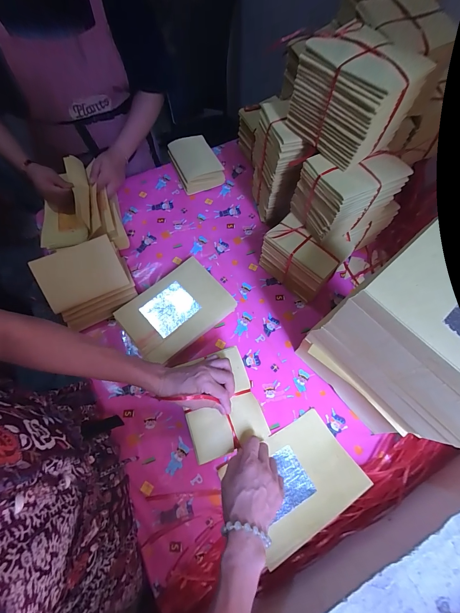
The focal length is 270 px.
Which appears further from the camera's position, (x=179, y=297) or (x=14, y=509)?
(x=179, y=297)

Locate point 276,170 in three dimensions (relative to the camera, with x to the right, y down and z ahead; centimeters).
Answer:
(9.8, -28.4, 57.1)

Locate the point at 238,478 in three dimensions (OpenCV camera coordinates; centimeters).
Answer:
(1.2, 23.7, 37.7)

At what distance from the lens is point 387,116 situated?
42.2cm

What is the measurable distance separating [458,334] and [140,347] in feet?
1.694

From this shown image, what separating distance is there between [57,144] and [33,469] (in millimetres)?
850

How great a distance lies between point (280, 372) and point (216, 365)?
0.215m

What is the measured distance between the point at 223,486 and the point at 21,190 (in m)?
1.836

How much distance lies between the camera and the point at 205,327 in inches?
23.96

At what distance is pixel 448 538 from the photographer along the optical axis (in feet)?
1.281

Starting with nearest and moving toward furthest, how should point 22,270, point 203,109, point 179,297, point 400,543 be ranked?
point 400,543, point 179,297, point 203,109, point 22,270

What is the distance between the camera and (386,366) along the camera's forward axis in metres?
0.364

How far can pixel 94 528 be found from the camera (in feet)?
0.936

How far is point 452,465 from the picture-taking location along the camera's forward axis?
20.60 inches

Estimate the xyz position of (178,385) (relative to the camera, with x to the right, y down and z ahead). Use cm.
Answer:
(-8.1, 12.4, 42.7)

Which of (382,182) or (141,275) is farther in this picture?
(141,275)

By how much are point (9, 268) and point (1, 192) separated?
0.444 m

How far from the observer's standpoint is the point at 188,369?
43.7cm

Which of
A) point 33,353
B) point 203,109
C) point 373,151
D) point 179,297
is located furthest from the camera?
point 203,109

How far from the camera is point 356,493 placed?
1.610 ft

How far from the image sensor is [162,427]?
0.562m

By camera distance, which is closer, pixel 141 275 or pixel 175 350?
pixel 175 350

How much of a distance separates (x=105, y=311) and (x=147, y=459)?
1.073ft
